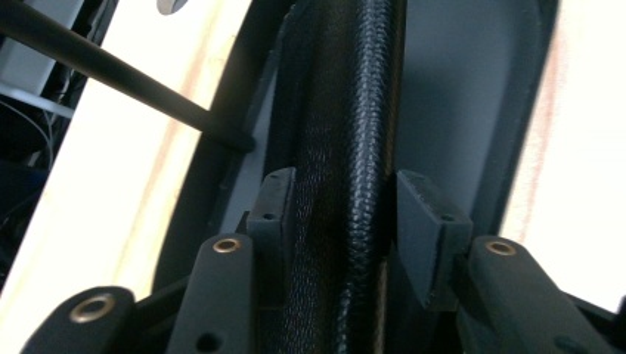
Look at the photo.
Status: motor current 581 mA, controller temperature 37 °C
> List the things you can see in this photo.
A dark textured item, two black gripper fingers, a grey tray-like surface, pale wood, a black rod and some cables.
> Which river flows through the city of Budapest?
The Danube
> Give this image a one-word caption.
Gripping
> What's the distance to point 453,111 from the camera position? Measure in cm. A rough figure will do.
About 16 cm.
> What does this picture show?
A close-up of a black gripper with its fingers on either side of a dark, textured item, with pale wood around it.
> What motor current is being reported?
The motor current is 581 mA.
